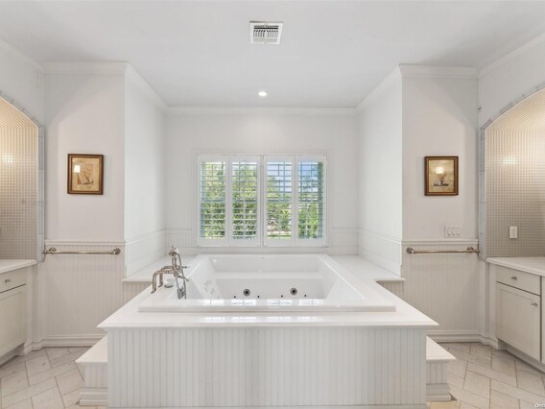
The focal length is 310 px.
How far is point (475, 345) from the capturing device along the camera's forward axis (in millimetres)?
2912

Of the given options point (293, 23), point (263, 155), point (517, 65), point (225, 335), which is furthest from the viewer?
point (263, 155)

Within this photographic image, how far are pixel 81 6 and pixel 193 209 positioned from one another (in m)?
2.39

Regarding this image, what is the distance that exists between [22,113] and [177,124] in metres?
1.65

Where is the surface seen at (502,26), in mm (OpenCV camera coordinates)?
(1653, -1284, 2278)

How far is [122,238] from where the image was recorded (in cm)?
278

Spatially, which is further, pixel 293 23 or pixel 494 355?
pixel 494 355

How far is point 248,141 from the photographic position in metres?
3.91

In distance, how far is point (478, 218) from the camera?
2.99 meters

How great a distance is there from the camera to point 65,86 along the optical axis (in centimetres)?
276

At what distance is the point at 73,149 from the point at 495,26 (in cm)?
354

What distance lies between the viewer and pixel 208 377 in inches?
71.7

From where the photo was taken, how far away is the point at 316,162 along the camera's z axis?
3.98m

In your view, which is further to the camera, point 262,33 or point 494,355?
point 494,355

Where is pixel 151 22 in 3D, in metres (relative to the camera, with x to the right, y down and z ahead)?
(-0.86, -1.29, 2.15)

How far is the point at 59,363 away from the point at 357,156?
148 inches

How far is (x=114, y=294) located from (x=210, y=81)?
2.26 metres

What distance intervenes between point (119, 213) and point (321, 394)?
7.20 ft

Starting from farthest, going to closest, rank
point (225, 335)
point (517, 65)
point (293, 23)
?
point (517, 65)
point (293, 23)
point (225, 335)

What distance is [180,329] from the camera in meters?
1.82

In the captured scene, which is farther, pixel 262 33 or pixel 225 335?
pixel 262 33

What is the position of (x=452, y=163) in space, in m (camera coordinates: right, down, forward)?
(1.68, -0.38, 2.95)

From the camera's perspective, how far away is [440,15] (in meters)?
2.13
